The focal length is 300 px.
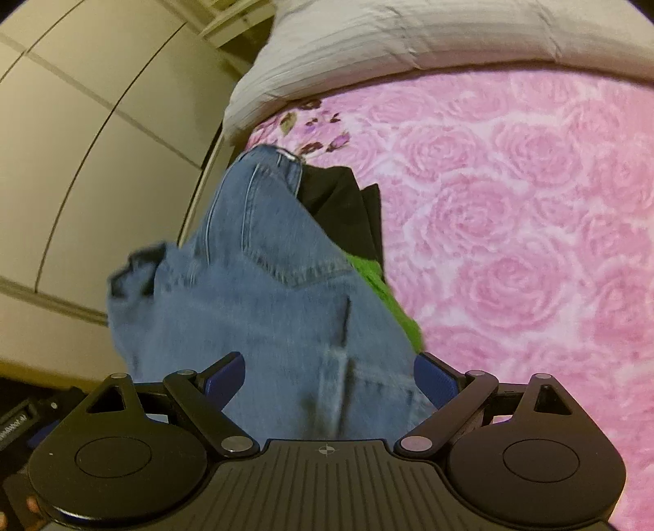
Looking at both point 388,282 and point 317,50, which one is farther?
point 317,50

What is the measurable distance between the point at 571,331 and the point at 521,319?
63mm

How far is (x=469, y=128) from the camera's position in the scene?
365 millimetres

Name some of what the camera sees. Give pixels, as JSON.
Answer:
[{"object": "jeans", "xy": [265, 286]}, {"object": "green garment", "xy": [380, 293]}, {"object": "black garment", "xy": [347, 211]}]

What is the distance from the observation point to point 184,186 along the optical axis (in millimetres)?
1731

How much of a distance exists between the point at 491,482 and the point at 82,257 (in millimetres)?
1719

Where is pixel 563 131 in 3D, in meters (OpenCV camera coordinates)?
(0.332, -0.210, 0.288)

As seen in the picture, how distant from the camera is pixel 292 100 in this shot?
1.840ft

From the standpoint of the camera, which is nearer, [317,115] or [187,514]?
[187,514]

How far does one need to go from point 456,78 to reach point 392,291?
379 mm

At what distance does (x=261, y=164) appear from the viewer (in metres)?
0.420

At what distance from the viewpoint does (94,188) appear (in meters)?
1.223

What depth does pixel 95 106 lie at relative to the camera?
1134 mm

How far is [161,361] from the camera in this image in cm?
36.8

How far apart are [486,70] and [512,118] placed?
0.114 meters

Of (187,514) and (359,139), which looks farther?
(359,139)

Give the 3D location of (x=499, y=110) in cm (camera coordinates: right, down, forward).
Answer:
(25.8, -25.5, 34.7)

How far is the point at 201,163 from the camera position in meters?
1.816
